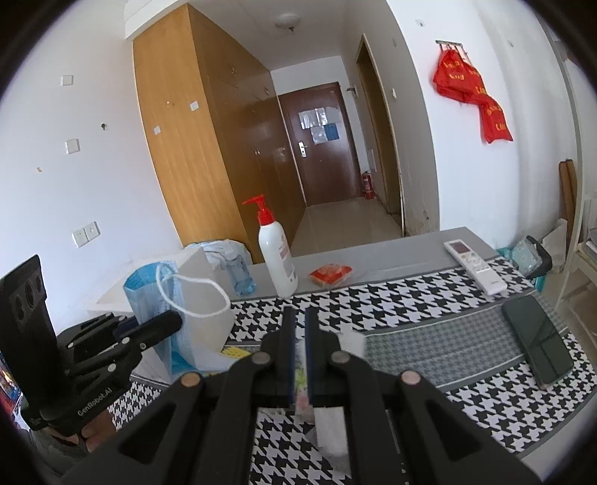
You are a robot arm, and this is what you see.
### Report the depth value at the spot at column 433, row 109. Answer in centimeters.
about 91.0 cm

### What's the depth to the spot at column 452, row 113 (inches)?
about 34.9 in

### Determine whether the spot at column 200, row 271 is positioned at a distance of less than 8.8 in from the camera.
no

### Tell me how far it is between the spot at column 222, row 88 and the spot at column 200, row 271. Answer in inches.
about 67.0 in

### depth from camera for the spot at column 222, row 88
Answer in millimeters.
about 1346 mm

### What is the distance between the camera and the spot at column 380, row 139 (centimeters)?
about 230.9 cm

